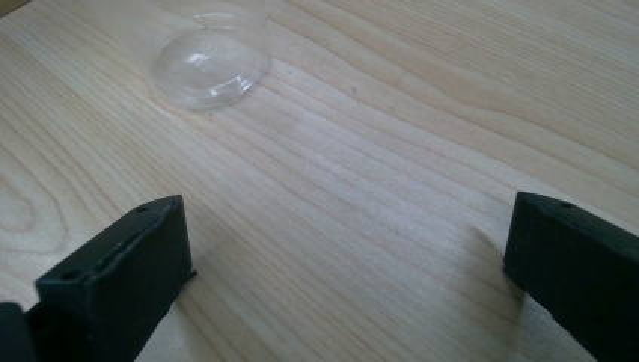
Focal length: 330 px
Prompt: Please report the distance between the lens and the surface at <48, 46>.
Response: 13.7 cm

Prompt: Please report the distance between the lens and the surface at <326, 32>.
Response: 14.1 cm

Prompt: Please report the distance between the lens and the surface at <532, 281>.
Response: 7.5 cm

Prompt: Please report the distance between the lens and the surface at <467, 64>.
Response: 13.2 cm

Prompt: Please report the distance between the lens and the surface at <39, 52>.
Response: 13.5 cm

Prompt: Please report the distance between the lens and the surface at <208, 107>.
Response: 12.2 cm

